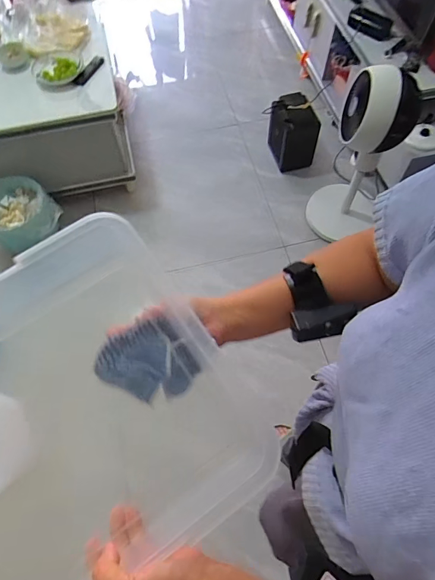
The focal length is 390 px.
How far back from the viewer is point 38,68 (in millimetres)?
1627

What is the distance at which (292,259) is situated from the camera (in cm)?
169.3

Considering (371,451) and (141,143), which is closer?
(371,451)

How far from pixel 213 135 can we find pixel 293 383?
1.374 m

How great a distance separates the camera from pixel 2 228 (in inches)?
62.86

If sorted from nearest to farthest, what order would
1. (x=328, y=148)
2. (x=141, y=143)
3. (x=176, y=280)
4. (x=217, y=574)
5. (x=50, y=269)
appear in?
(x=217, y=574), (x=50, y=269), (x=176, y=280), (x=328, y=148), (x=141, y=143)

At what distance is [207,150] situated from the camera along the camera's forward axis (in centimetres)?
206.8

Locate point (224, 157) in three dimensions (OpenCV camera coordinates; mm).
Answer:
(36, -698, 2030)

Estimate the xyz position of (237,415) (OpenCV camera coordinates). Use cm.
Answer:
(7.1, 44.5, 137.4)

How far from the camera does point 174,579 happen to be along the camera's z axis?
0.303 metres

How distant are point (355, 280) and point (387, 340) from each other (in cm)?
12.8

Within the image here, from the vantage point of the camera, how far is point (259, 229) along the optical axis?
69.34 inches

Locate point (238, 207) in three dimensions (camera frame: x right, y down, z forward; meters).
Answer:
(0.105, -0.422, 1.983)

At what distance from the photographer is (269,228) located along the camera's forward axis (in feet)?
5.769

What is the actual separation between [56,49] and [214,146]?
828 mm

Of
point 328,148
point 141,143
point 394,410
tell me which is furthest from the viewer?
point 141,143

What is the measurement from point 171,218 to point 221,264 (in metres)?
0.449

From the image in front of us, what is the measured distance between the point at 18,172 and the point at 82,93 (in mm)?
452

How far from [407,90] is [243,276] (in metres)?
0.878

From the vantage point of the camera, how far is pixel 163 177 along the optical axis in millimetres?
1993

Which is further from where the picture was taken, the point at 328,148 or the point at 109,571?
the point at 328,148

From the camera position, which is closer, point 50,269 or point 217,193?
point 50,269

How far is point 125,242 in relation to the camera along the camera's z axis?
1.443ft
